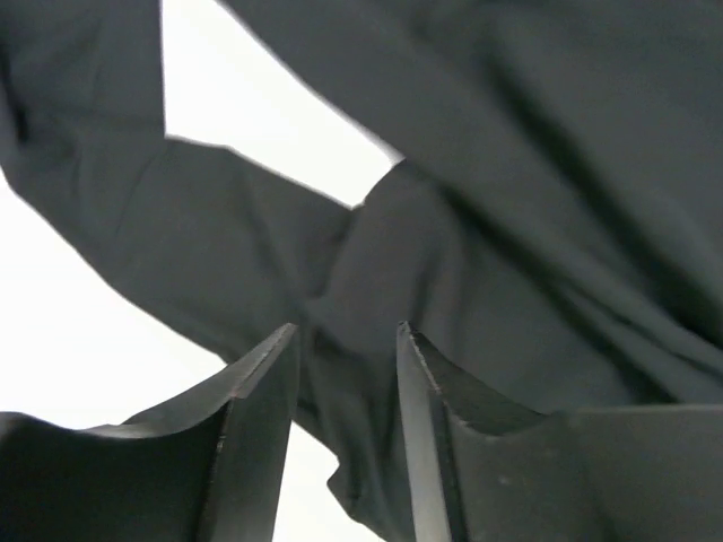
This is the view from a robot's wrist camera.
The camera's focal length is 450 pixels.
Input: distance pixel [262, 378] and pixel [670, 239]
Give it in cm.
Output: Just about 26.2cm.
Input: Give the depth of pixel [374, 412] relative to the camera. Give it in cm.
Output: That's 29.8cm.
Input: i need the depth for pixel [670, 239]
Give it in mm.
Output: It's about 258mm away.
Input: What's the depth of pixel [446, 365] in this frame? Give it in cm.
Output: Pixel [446, 365] sits about 10.4cm away.
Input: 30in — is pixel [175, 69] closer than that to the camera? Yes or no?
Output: yes
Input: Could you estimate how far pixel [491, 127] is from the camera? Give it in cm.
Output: 27.8cm from the camera.
